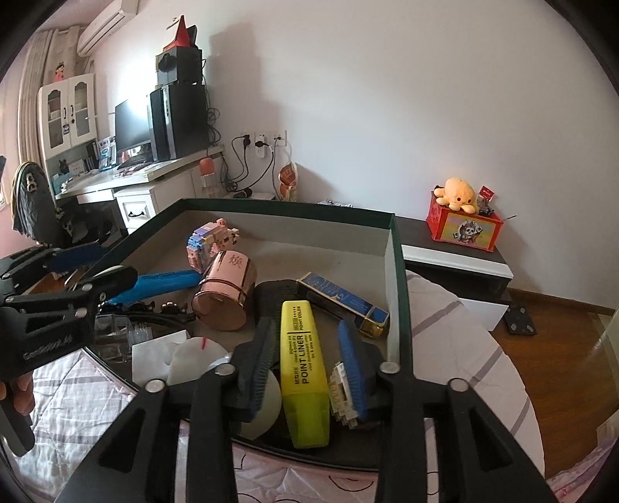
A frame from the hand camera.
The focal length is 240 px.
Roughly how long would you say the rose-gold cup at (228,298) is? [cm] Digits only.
6.7
